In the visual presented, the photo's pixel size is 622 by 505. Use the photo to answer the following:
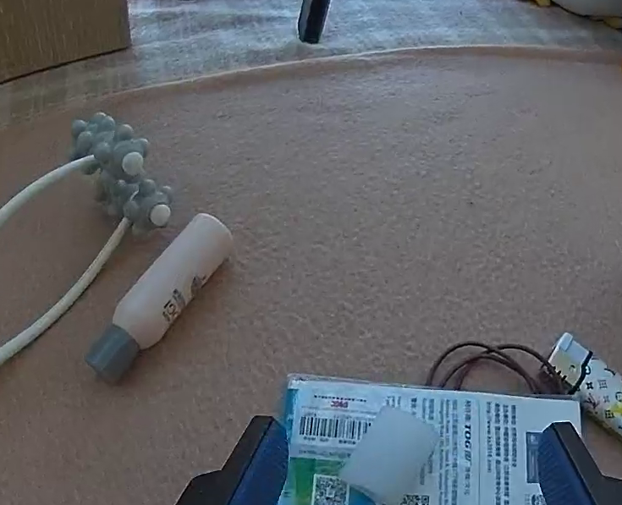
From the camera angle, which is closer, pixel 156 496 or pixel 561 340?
pixel 156 496

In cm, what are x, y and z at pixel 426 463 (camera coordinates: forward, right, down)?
(15.7, 3.6, 6.9)

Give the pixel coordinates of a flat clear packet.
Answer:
[459, 474]

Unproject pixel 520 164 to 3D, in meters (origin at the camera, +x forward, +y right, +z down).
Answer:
(0.256, 0.108, -0.048)

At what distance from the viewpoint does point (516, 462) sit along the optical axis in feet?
0.517

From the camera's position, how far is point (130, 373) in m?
0.180

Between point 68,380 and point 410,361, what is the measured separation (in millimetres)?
130

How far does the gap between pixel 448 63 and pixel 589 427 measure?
230 mm

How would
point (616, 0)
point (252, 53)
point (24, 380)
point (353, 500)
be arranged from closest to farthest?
point (353, 500) < point (24, 380) < point (252, 53) < point (616, 0)

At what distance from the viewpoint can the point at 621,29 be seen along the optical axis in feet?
1.259

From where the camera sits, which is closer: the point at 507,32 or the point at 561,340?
the point at 561,340

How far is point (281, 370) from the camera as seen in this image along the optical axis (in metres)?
0.185

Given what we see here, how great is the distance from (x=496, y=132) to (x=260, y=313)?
0.166 m

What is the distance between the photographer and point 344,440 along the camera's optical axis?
165 millimetres

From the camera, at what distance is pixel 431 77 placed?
0.292m

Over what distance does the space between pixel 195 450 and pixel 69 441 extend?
47 mm

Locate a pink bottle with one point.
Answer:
[168, 293]

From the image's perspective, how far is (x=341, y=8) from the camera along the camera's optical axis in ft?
1.102

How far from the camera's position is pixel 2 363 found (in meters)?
0.174
